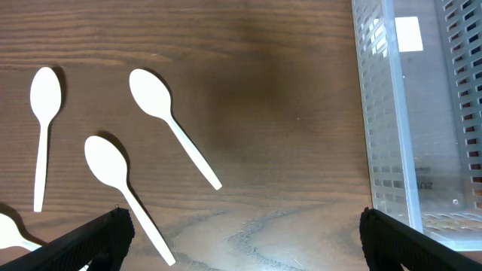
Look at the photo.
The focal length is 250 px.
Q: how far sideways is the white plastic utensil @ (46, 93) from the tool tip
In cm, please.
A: 24 cm to the left to line up with the white plastic utensil @ (46, 93).
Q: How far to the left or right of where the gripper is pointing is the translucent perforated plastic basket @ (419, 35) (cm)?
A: Looks like 22 cm to the right.
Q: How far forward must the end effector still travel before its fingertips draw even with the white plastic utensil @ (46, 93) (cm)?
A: 22 cm more.
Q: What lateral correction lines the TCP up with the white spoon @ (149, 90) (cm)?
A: Roughly 11 cm to the left.
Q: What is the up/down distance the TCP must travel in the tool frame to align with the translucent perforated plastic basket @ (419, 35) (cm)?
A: You need 5 cm up.
